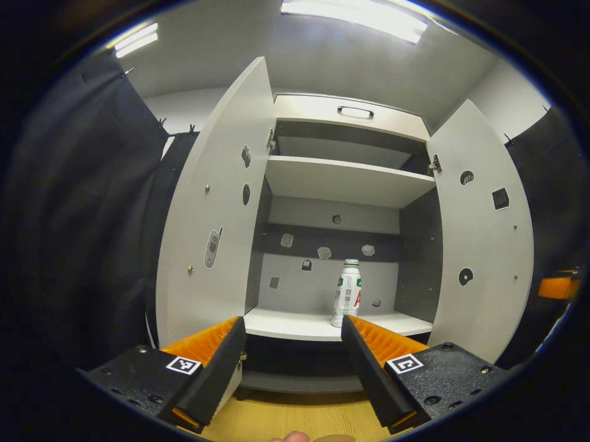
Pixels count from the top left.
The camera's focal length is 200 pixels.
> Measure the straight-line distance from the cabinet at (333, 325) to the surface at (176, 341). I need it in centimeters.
41.9
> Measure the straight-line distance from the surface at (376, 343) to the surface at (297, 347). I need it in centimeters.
64.7
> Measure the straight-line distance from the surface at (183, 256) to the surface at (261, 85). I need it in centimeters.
36.9
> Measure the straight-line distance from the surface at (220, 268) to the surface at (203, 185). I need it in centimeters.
13.1
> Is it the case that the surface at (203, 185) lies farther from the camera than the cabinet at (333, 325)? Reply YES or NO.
NO
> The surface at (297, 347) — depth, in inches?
22.4
